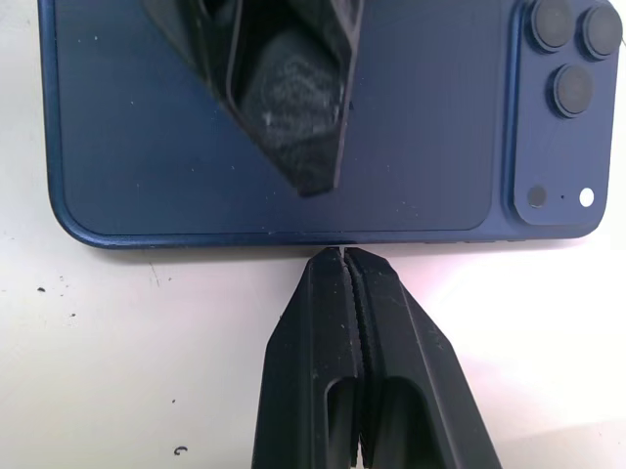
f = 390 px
[request] which one is more distant the surface at 75,202 or the surface at 475,286
[reply] The surface at 475,286
[request] From the camera, how far is the surface at 553,262? No need to be exact.
[reply] About 152 millimeters
[request] Find the depth of the surface at 83,389. No need to be exact.
[reply] About 98 millimeters
[request] Tell me how far into the scene the surface at 122,257 sits, measured from the camera. No need to be exact.
[reply] About 101 millimeters
